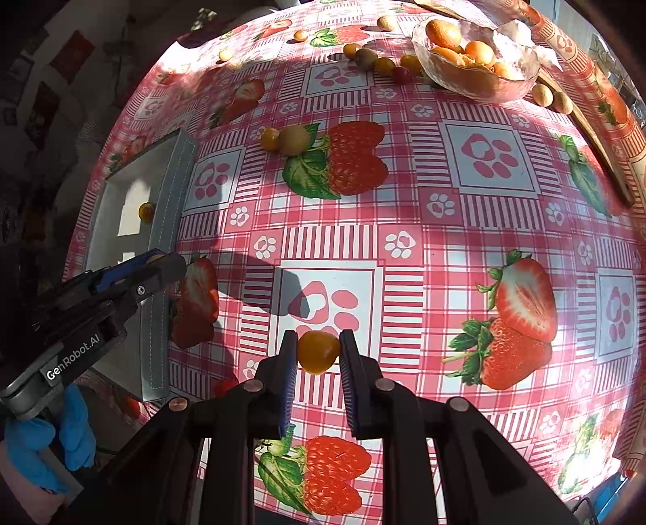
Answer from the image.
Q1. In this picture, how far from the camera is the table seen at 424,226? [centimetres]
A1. The depth is 15 centimetres.

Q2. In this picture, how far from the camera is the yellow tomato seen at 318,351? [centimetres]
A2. The depth is 11 centimetres.

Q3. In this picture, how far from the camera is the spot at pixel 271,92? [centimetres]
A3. The depth is 23 centimetres.

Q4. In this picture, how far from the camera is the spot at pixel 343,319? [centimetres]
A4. The depth is 16 centimetres.

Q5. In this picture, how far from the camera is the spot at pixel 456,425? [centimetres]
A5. The depth is 5 centimetres.

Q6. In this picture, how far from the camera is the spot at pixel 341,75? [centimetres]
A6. The depth is 20 centimetres.

